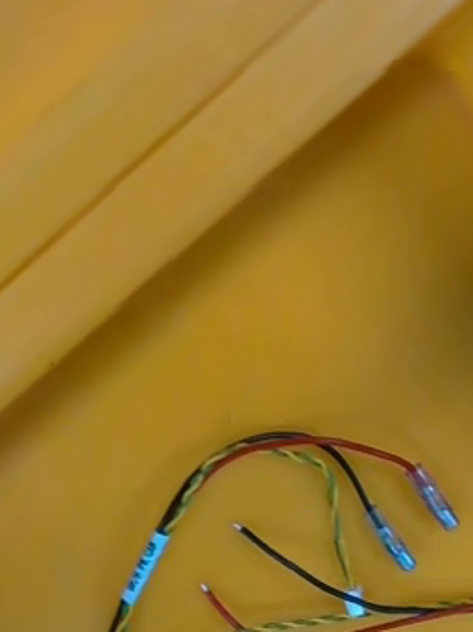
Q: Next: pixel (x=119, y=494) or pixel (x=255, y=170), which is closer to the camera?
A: Pixel (x=255, y=170)
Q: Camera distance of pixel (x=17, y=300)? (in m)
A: 0.126 meters
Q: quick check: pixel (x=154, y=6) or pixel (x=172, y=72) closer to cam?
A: Pixel (x=172, y=72)
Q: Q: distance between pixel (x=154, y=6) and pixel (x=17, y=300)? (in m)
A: 0.090 meters
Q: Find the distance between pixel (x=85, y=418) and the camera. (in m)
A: 0.194 meters
